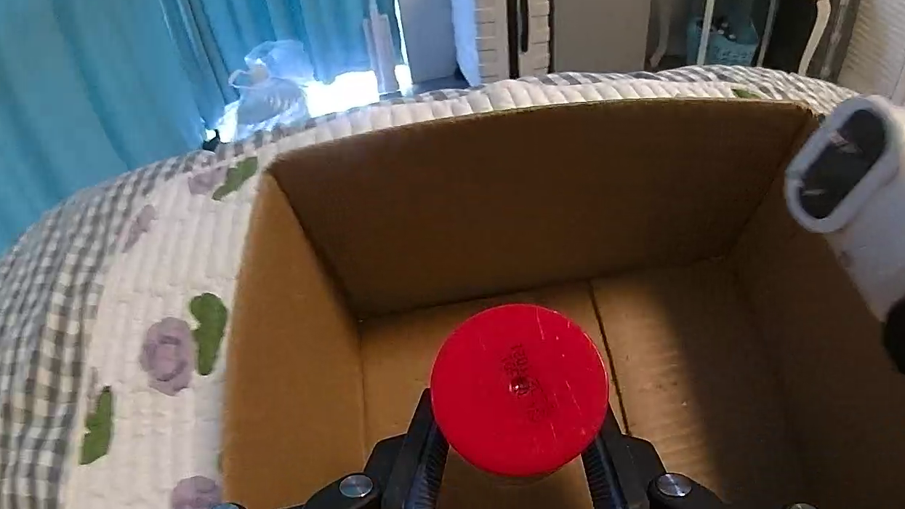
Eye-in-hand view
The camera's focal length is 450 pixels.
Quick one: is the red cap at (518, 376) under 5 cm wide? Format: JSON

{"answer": true}

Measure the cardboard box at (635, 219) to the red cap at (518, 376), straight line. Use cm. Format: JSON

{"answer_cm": 12.8}

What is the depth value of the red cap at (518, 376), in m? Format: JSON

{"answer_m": 0.085}

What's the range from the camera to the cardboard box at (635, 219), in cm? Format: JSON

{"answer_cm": 19.1}

